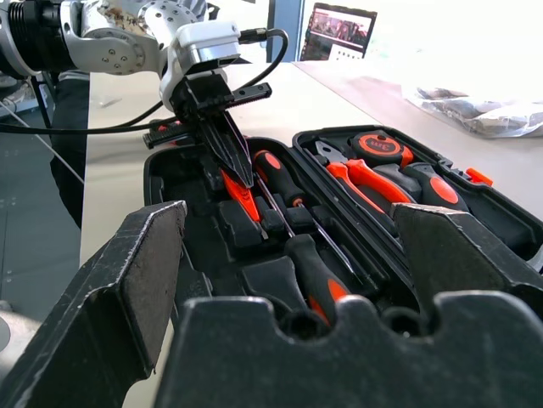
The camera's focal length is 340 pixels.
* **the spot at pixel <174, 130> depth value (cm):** 32.1
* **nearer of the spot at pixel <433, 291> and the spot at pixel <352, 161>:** spot at pixel <433, 291>
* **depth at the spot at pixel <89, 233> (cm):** 25.5
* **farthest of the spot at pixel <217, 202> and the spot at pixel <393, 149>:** spot at pixel <393, 149>
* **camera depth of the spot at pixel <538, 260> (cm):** 25.5
